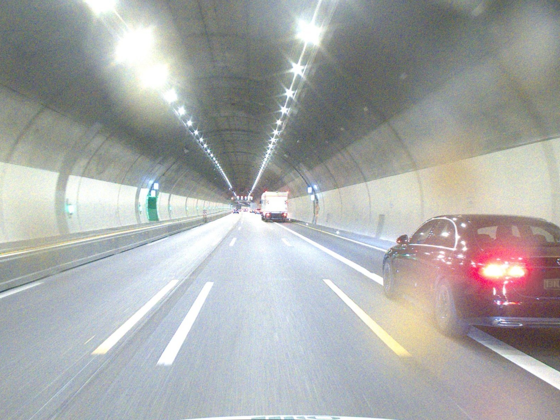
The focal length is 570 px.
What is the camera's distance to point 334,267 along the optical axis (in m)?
15.5

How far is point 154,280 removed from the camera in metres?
11.7

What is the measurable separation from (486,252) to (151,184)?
164 feet

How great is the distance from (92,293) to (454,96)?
11.4 metres

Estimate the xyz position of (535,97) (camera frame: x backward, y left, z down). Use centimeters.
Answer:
(-1258, -562, -236)

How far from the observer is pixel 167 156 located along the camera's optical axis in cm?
5066

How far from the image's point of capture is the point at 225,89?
33037 millimetres

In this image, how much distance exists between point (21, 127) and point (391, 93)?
14124mm

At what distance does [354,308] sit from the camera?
888 cm

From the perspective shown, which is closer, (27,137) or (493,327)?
(493,327)

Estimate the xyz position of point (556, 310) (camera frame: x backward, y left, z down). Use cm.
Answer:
(-537, -259, 90)

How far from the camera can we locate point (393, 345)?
6.51 m

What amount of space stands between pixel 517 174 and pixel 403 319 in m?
8.30

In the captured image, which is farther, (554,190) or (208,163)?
(208,163)

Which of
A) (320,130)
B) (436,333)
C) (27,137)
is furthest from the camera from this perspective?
(320,130)

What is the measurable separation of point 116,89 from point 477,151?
55.8ft

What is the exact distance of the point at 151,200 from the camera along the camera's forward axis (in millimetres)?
59511

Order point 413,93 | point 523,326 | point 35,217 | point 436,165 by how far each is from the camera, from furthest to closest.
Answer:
1. point 35,217
2. point 436,165
3. point 413,93
4. point 523,326

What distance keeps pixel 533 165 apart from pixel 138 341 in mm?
11028

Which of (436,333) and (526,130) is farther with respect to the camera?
(526,130)

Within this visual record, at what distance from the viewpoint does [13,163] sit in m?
22.6

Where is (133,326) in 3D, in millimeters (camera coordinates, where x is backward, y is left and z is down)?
(-7006, 1829, 1384)

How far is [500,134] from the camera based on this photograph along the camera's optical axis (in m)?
14.9
